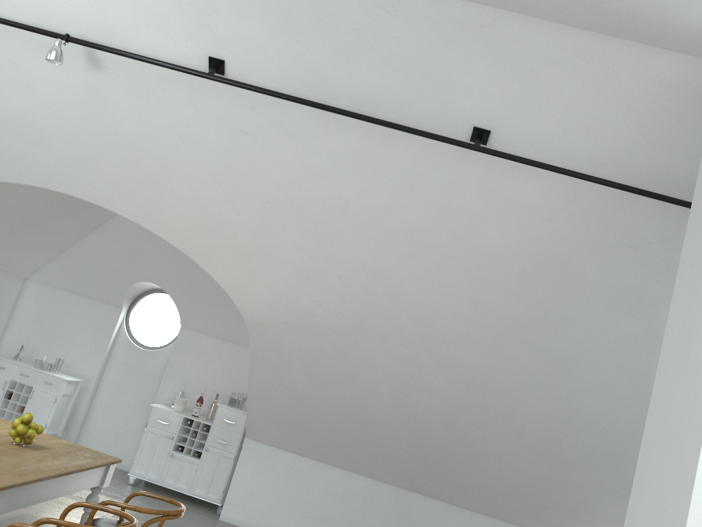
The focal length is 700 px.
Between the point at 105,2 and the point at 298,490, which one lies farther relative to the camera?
the point at 298,490

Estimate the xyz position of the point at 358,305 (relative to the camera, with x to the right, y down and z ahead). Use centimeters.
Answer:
(6, 36, 608)

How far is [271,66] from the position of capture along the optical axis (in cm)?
476

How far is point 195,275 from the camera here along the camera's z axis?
27.7 feet

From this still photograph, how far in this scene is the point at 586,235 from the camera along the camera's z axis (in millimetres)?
4956

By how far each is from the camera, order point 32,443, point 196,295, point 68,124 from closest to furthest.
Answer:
point 32,443 < point 68,124 < point 196,295

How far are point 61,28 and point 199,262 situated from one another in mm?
2220

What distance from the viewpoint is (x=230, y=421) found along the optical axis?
8232 millimetres

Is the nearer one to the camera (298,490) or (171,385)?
(298,490)

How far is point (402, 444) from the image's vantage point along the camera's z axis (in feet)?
23.8

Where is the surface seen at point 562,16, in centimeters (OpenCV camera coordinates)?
(116, -135, 378)

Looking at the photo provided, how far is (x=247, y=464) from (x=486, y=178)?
4.69m

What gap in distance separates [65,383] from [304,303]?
3752 millimetres

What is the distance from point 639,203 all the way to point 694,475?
7.39 feet

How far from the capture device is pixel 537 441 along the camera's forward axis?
21.7 feet

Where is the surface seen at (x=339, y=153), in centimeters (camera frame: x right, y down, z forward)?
(-8, -80, 508)

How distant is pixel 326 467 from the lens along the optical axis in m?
7.90

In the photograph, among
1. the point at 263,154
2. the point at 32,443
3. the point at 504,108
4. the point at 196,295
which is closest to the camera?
the point at 504,108

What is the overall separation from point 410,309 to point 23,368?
16.6ft

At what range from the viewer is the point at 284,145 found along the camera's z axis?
5170 millimetres

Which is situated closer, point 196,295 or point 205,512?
point 205,512

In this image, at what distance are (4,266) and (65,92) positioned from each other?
3.99 m

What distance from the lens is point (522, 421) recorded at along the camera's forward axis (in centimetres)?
649
